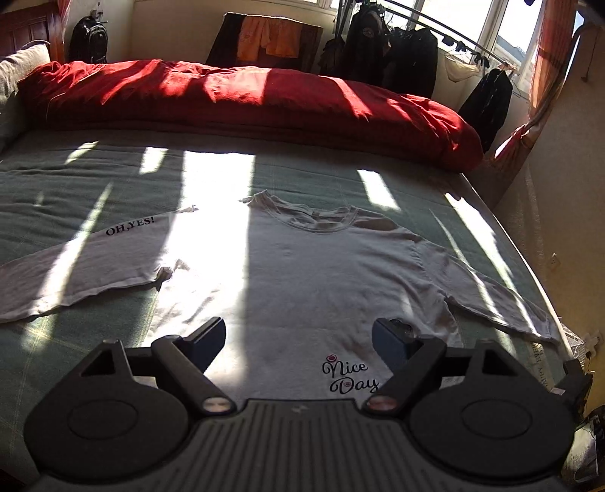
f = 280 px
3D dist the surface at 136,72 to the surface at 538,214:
228.7 centimeters
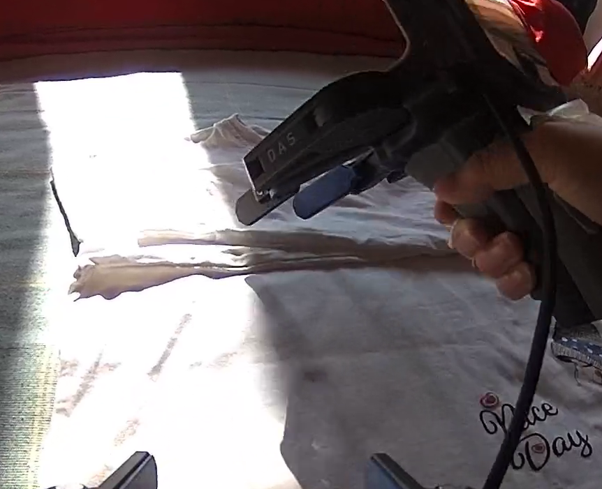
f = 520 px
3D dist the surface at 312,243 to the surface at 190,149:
16.8 centimeters
